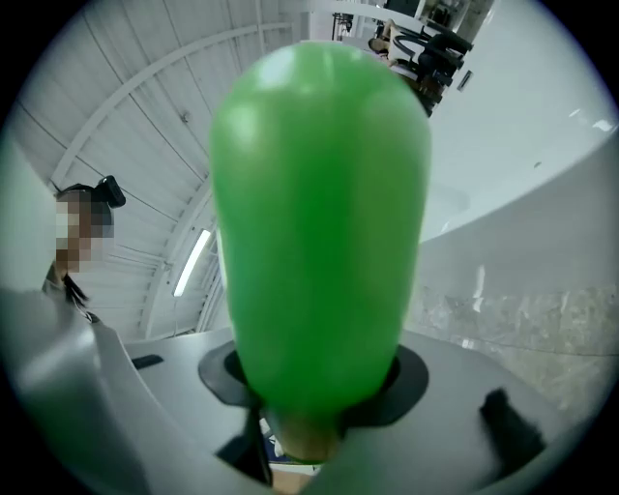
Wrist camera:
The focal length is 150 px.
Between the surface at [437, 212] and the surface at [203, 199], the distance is 289 centimetres.
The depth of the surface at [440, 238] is 30 centimetres.
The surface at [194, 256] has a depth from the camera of 222 centimetres.
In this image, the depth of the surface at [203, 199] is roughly 201 centimetres.
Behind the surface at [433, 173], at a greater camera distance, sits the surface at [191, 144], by 82 centimetres.
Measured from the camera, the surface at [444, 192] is 70 centimetres away.
